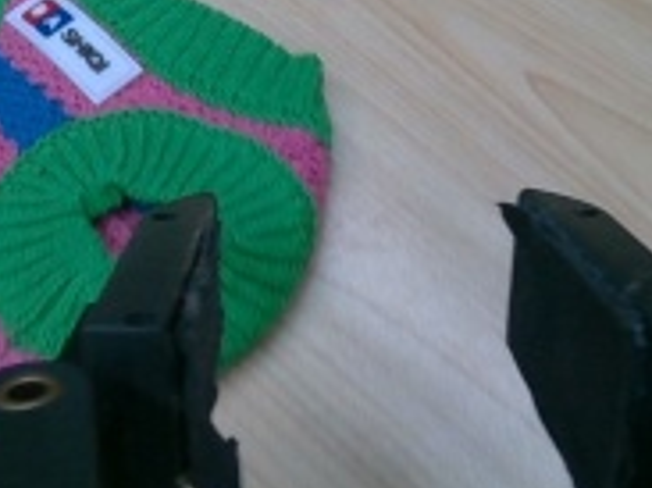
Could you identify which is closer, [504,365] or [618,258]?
[618,258]

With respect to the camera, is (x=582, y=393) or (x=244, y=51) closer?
(x=582, y=393)

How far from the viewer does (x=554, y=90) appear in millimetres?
190

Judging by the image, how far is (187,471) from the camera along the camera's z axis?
0.077 m

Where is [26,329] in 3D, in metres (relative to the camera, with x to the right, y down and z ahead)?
(-0.059, 0.017, 0.151)

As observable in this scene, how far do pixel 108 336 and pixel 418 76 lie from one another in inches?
5.42

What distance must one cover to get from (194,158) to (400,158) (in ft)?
0.157

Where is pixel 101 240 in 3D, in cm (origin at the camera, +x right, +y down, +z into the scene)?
(-4.7, -0.1, 16.2)

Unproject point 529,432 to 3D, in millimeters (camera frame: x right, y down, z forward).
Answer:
(39, 36, 153)

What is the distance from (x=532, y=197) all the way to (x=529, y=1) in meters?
0.122

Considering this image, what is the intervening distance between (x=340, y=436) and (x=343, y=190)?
55 mm

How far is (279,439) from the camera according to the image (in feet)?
0.500

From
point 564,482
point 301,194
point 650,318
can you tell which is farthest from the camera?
point 301,194

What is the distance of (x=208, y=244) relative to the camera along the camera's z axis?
0.307ft

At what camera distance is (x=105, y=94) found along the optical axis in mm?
179

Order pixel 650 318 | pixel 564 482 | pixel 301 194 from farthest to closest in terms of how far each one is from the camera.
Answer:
pixel 301 194 > pixel 564 482 > pixel 650 318

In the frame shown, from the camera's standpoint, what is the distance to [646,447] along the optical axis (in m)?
0.076

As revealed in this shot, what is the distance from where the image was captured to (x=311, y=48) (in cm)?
19.5

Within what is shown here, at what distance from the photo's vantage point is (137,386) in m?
0.072

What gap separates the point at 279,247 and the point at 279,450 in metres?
0.042

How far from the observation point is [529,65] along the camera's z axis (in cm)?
19.4

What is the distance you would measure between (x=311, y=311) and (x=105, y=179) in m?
0.053

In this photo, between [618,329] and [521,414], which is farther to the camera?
[521,414]
